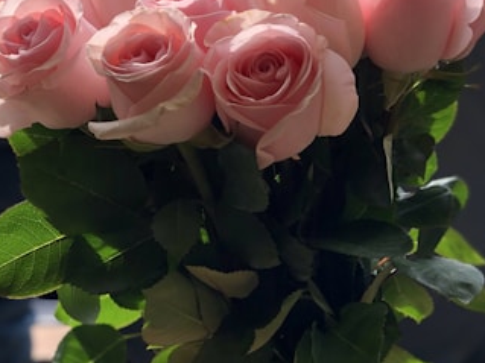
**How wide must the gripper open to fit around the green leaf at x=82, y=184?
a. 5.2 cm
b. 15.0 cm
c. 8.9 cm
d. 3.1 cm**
a

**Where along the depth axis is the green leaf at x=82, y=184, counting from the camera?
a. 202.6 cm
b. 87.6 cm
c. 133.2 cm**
b

